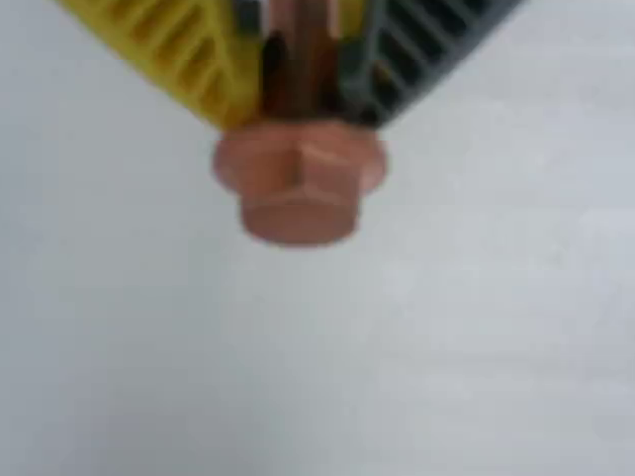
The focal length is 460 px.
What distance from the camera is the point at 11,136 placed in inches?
8.36

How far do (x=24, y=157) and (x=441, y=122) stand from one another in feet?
0.652

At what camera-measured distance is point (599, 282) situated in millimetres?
228

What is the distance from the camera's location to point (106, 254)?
212 mm

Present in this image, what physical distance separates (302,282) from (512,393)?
0.371 ft

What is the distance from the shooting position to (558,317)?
226 mm

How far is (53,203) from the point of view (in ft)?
0.694

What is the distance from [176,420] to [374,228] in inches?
5.00

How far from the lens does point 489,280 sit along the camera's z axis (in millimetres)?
225

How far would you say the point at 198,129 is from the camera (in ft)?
0.716

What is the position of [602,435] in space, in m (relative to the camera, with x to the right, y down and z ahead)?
(0.137, 0.095, 0.225)

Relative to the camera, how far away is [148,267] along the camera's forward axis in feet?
0.693

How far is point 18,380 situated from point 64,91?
0.443ft

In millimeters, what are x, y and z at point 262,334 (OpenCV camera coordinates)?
(-26, 44, 213)
